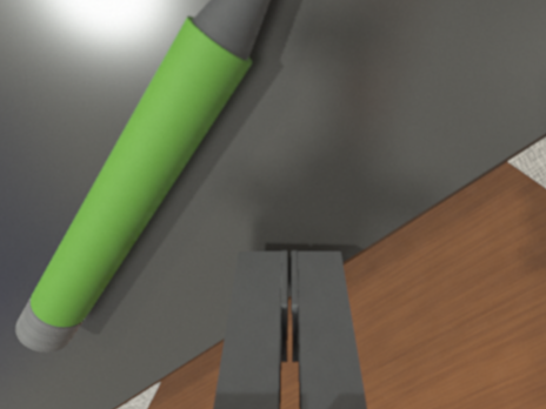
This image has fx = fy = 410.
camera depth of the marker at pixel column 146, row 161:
107 millimeters
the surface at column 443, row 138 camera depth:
112 millimeters
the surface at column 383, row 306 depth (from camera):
636 millimeters
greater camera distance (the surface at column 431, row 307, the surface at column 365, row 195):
The surface at column 431, row 307
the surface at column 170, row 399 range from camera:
911 millimeters
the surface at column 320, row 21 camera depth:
106 millimeters
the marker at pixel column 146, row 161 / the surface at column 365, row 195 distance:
62 millimeters
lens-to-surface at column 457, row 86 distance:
107 millimeters
